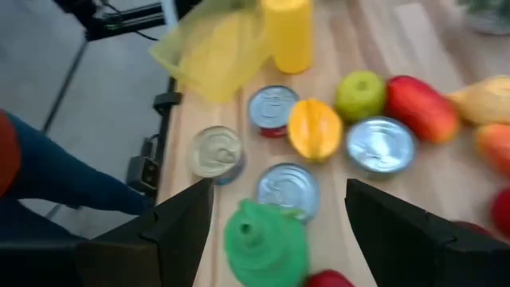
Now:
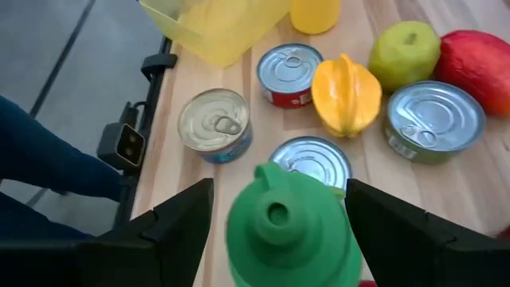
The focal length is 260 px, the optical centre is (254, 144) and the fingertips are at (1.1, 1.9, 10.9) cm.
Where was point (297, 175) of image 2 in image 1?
[263, 207]
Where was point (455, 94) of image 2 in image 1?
[396, 127]
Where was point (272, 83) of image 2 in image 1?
[259, 119]
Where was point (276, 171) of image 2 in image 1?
[250, 205]
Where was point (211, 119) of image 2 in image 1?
[212, 150]
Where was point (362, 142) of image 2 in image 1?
[330, 165]
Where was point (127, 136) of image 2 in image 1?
[147, 166]
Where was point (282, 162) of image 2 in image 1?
[268, 184]
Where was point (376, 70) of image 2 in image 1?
[338, 108]
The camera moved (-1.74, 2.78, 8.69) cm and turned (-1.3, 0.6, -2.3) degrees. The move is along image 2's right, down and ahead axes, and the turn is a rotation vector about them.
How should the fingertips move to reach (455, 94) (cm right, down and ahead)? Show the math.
In image 1: (396, 127)
Lens distortion: small
Without the rotation = (396, 127) rotated by (1.3, -0.6, 2.3) degrees = (393, 127)
Shift in x = 393 − 455 = -62 px
Pixels from centre = 393 − 254 = 139 px
Depth = (focal length × move right − pixels from centre × move ahead) / shift = (260 × (-1.74) − 139 × 8.69) / (-62) = (-452.4 − 1207.91) / (-62) = -1660.31 / (-62) = 26.8 cm
Right of the camera ≈ 21.0 cm
Down from the camera ≈ -5.3 cm
Offset = (right, down, depth) − fingertips = (21.0, -5.3, 26.8) − (1.1, 1.9, 10.9) = (19.9, -7.2, 15.9) cm
Between the fingers? no
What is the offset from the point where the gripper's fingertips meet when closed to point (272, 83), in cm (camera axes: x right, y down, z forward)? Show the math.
In image 1: (259, 119)
Lens distortion: small
Without the rotation = (259, 119) rotated by (1.3, -0.6, 2.3) degrees = (257, 113)
Shift in y = 113 − 83 = 30 px
Pixels from centre = 113 − 144 = -31 px
Depth = (focal length × move down − pixels from centre × move ahead) / shift = (260 × 2.78 − (-31) × 8.69) / 30 = (722.8 − (-269.39)) / 30 = 992.19 / 30 = 33.1 cm
Right of the camera = (x − centre x) × depth / focal length = (272 − 254) × 33.1 / 260 = 2.3 cm
Down from the camera = (y − centre y) × depth / focal length = (83 − 144) × 33.1 / 260 = -7.8 cm
Offset = (right, down, depth) − fingertips = (2.3, -7.8, 33.1) − (1.1, 1.9, 10.9) = (1.2, -9.7, 22.2) cm
Between the fingers? no
